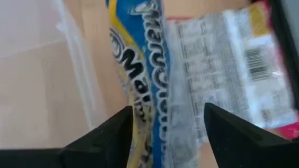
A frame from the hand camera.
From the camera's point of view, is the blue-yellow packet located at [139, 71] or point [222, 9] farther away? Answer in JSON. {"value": "point [222, 9]"}
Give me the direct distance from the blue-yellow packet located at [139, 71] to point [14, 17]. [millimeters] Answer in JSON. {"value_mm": 170}
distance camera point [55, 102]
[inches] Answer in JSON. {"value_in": 6.7}
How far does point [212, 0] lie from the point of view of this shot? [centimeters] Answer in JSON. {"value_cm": 19.1}
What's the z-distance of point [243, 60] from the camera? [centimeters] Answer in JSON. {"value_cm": 14.4}
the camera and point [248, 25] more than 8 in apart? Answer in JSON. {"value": false}
